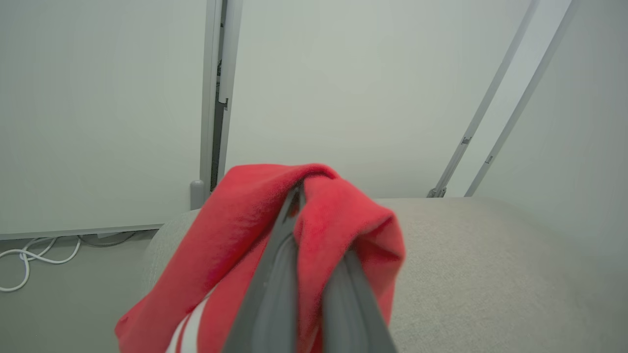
I need to know which is nearer the camera, pixel column 96, row 152 or pixel column 515, row 33. Return JSON.
=> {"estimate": "pixel column 96, row 152"}
I need to know which is nearer the camera, pixel column 491, row 278 or pixel column 73, row 265. Return JSON.
=> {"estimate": "pixel column 491, row 278"}
I need to know which is nearer the camera, pixel column 256, row 14 or pixel column 295, row 136. Return JSON.
=> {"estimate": "pixel column 256, row 14"}
Could you estimate how far pixel column 495, row 151 is from the camera? I need it in cm. Return JSON.
=> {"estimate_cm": 98.6}
Give the 3D distance separating pixel column 491, row 278 and pixel column 73, row 265. I need it in cm. Return JSON.
=> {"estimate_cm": 102.1}
Distance from pixel column 495, row 151 to pixel column 96, row 152? I need it in cm. Return JSON.
=> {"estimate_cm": 136.8}
